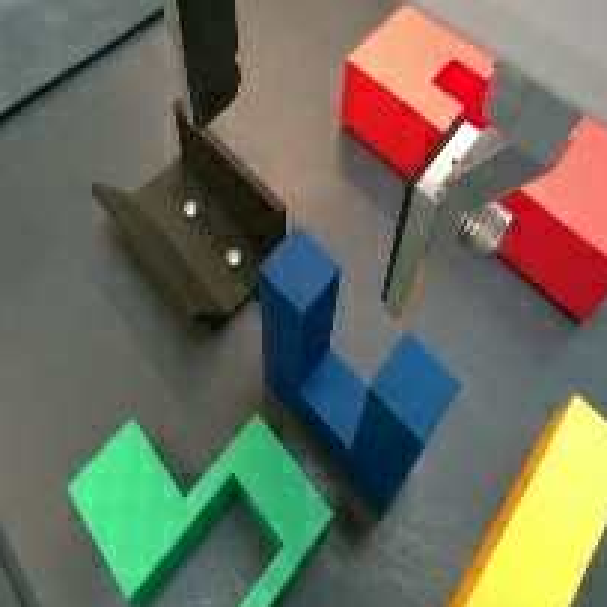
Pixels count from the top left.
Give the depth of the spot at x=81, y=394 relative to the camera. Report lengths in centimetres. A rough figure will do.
31cm

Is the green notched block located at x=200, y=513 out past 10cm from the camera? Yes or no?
yes

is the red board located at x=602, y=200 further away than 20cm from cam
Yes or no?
yes

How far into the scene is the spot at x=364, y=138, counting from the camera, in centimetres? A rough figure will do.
41cm

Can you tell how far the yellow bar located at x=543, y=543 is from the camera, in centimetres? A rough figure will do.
25cm

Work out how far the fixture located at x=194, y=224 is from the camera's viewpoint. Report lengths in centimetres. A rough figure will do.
36cm

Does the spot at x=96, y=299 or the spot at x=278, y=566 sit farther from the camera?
the spot at x=96, y=299

